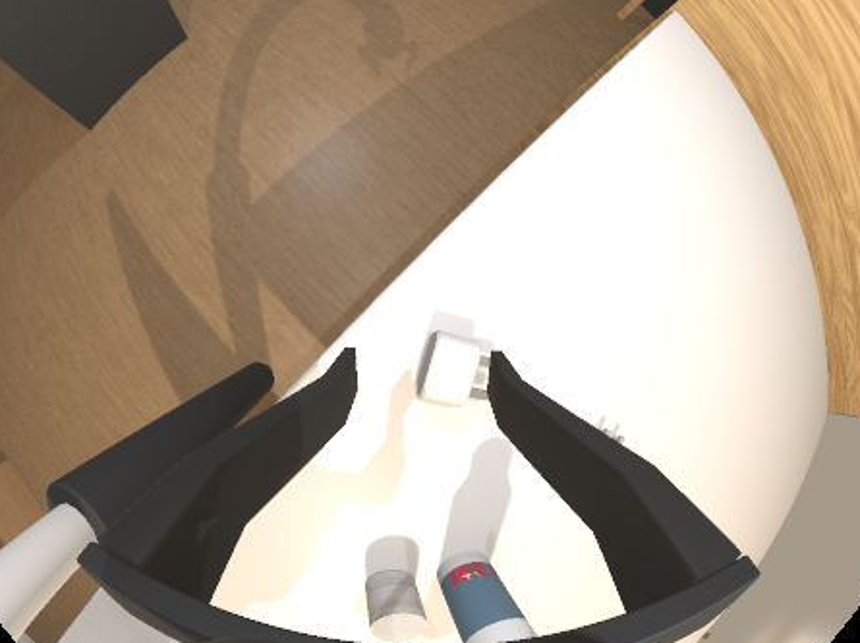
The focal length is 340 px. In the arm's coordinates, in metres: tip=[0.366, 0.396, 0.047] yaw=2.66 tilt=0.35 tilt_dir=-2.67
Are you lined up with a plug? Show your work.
Plug: pixel (451, 369)
Where the gripper would land: (394, 344)
Gap right in the image ≈ 0.032 m
Gap up in the image ≈ -0.014 m
Image right, in the arm's axes = (cos(yaw), sin(yaw)) = (cos(2.66), sin(2.66)) = (-0.886, 0.463)
Image up, in the arm's axes = (-sin(yaw), cos(yaw)) = (-0.463, -0.886)
Move = gap right * image right + gap up * image up = 0.032 * (-0.886, 0.463) + (-0.014) * (-0.463, -0.886) = (-0.022, 0.027) m
Target = tip + move = (0.366, 0.396) + (-0.022, 0.027) = (0.344, 0.423) m
Length of the move = sqrt((-0.022)^2 + 0.027^2) = 0.035 m
Lined up (within 0.02 m)? 0.035 >= 0.02, so no
